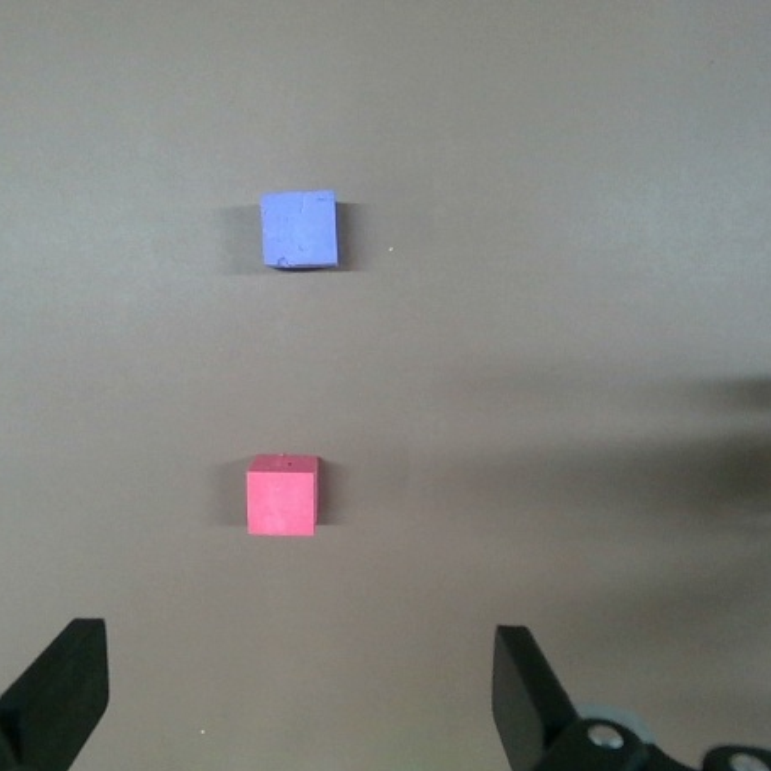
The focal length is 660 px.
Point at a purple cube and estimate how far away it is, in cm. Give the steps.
Location: (300, 227)
Edges: (299, 190), (302, 270)
Span in pixels = √((302 - 299)² + (270 - 190)²) = 80 px
Physical span ≈ 6.4 cm
Distance = focal length · physical span / span in pixels = 660 · 6.4 / 80 = 52.8 cm
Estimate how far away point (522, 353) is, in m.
0.618
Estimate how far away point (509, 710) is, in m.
0.140
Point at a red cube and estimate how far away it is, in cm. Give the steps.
Location: (283, 493)
Edges: (283, 454), (283, 536)
Span in pixels = 536 - 454 = 82 px
Physical span ≈ 7.6 cm
Distance = focal length · physical span / span in pixels = 660 · 7.6 / 82 = 61.2 cm
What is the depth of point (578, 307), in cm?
60.9
